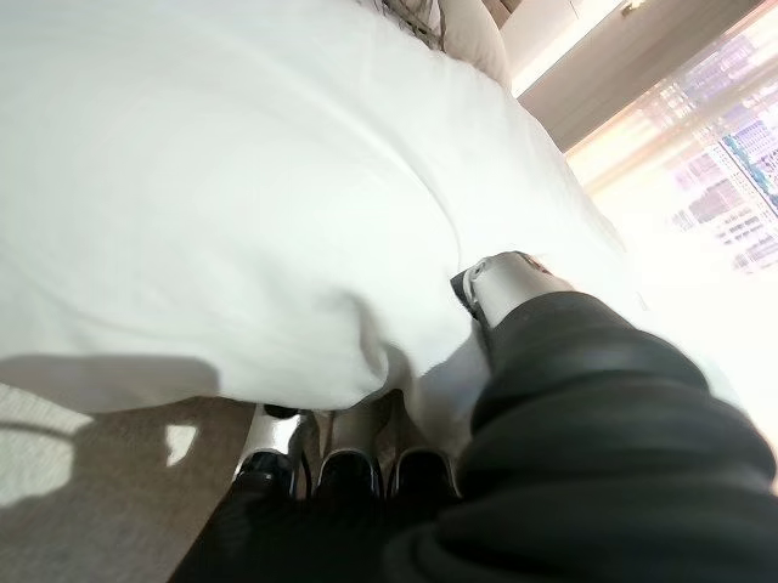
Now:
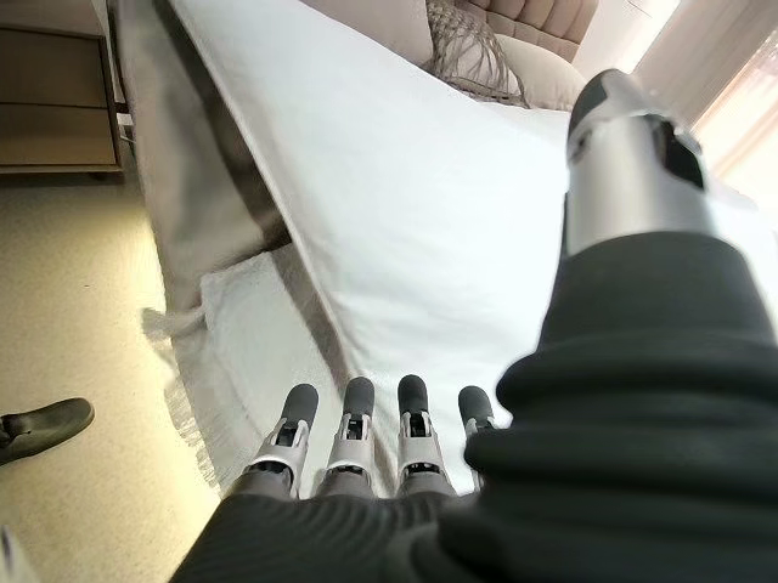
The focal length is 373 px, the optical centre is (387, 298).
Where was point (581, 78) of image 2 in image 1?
[504, 53]
